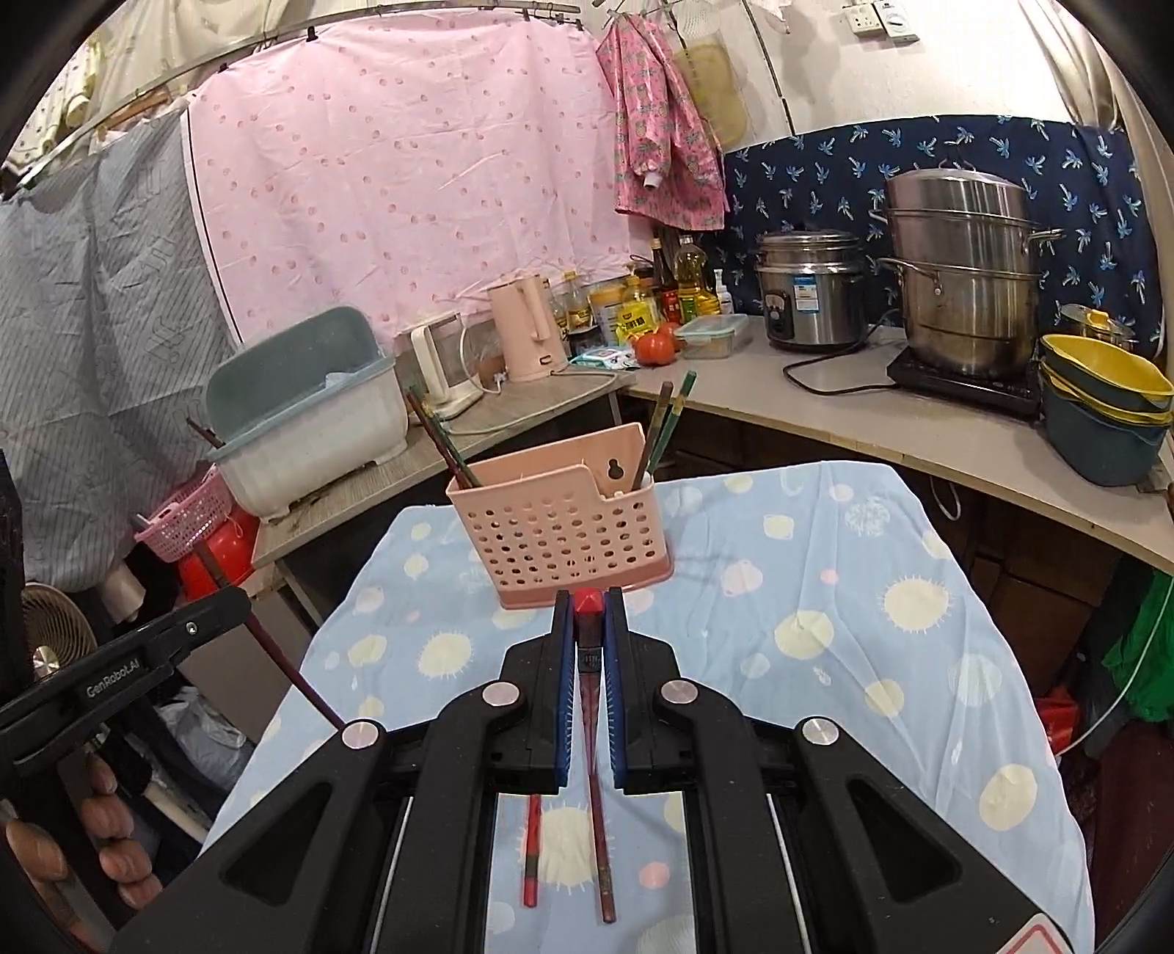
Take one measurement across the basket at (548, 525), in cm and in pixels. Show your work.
Actual size ~ 18.4 cm
Edge pixels: (473, 545), (656, 500)
Apparent size = sqrt((656 - 473)**2 + (545 - 500)**2) = 188 px
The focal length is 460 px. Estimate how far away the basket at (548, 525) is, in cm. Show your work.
Distance from the camera = focal length * actual size / apparent size = 460 * 18.4 / 188 = 45.0 cm
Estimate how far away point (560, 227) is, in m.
1.134
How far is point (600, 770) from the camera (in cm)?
28.7
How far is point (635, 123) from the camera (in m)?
0.938
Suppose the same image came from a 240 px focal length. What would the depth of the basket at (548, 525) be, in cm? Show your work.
Distance from the camera = focal length * actual size / apparent size = 240 * 18.4 / 188 = 23.5 cm
